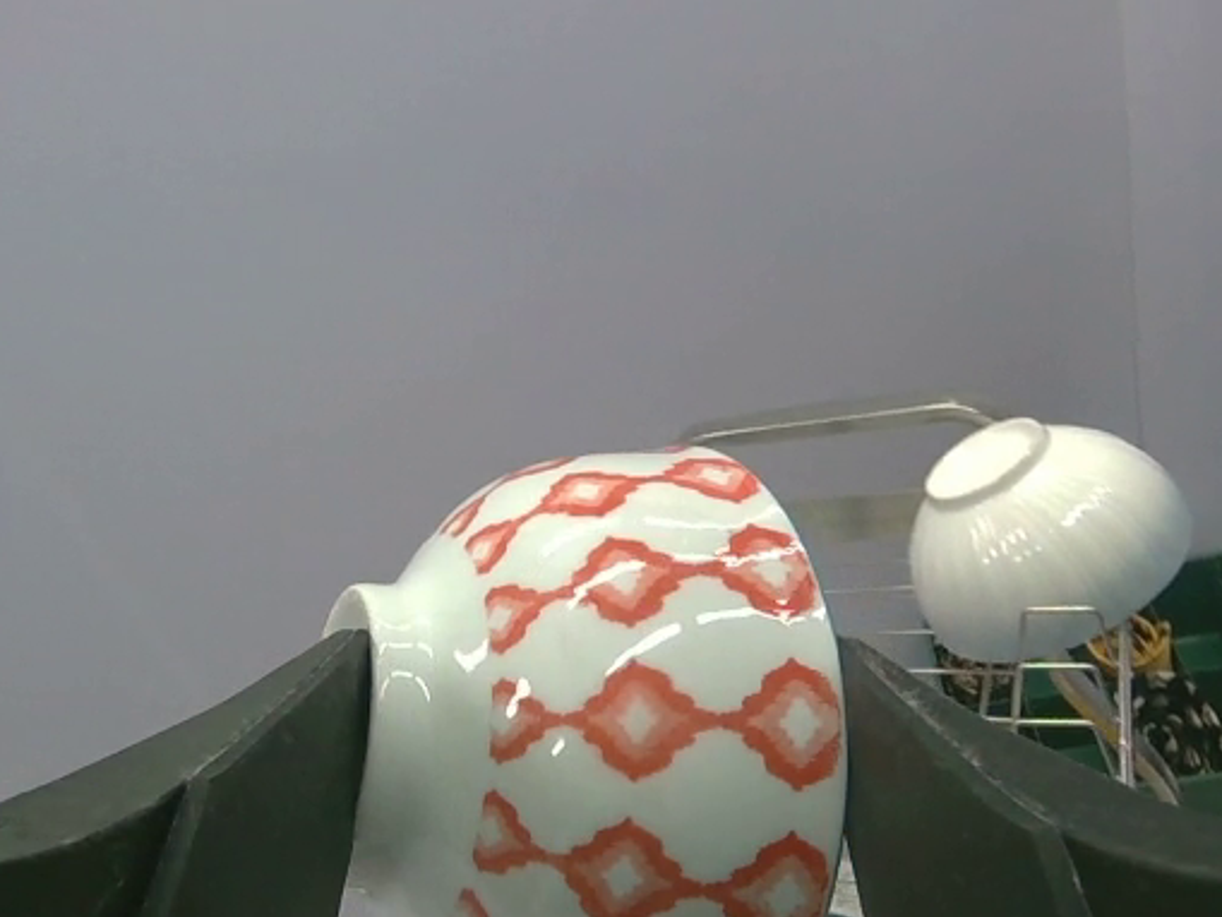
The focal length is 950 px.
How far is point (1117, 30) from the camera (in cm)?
72.2
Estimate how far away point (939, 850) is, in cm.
9.8
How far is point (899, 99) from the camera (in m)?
0.679
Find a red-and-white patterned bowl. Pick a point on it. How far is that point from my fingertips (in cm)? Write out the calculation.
Where the fingertips would meet: pixel (599, 655), depth ≈ 14.9 cm
Red-and-white patterned bowl: pixel (603, 802), depth ≈ 12.2 cm
Ahead = object depth - fingertip depth = 12.2 - 14.9 = -2.7 cm
Right of the fingertips ≈ 0.1 cm
Down from the fingertips ≈ 1.6 cm
Straight-line distance = sqrt(ahead^2 + right^2 + down^2) = sqrt((-2.7)^2 + 0.1^2 + 1.6^2) = 3.1 cm
